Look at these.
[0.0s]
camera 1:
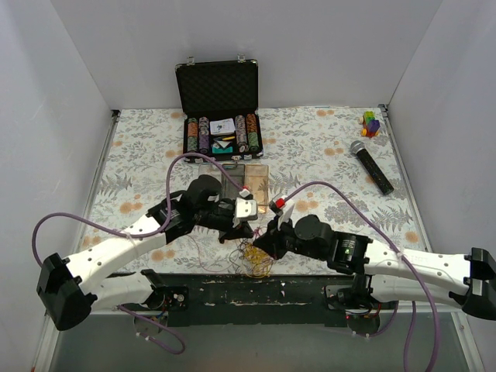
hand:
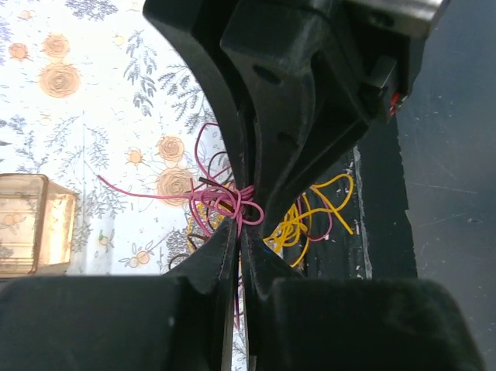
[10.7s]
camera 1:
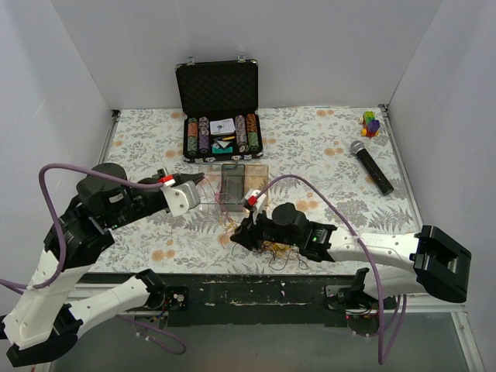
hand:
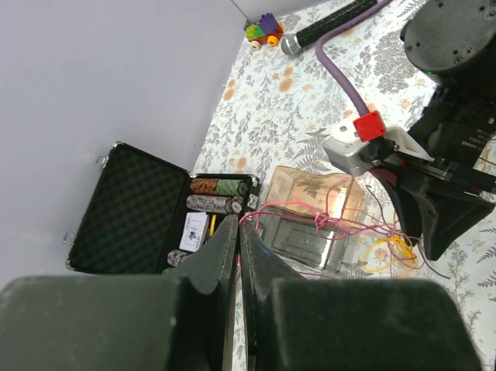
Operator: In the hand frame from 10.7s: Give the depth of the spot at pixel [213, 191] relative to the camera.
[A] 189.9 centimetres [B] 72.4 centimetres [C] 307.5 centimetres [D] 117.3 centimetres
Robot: B
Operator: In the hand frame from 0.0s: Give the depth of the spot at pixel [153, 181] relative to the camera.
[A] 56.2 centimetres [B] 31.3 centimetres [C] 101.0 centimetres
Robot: B
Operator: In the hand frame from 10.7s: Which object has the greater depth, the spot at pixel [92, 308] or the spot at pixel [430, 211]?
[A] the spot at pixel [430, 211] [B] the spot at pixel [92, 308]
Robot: A
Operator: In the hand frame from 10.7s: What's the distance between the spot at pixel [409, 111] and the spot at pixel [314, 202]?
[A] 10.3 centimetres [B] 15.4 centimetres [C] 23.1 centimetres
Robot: C
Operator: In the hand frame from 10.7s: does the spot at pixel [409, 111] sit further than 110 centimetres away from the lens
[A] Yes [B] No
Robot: B
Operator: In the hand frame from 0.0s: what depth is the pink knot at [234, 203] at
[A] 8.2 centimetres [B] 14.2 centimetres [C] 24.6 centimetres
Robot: B
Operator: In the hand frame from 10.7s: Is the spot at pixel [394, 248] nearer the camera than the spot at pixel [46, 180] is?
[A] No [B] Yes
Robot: B
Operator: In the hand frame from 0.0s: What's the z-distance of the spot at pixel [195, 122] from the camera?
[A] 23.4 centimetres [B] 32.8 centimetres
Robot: B
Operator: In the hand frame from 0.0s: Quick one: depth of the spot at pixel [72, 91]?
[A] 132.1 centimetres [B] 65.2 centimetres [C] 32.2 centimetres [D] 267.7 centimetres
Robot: C
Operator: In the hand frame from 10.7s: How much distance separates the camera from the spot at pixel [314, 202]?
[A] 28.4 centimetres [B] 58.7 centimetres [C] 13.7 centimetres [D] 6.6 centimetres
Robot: B
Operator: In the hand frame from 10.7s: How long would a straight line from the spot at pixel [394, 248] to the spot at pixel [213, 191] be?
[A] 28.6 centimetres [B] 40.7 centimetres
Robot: B
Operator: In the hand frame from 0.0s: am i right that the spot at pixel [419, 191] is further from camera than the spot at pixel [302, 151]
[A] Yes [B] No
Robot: A
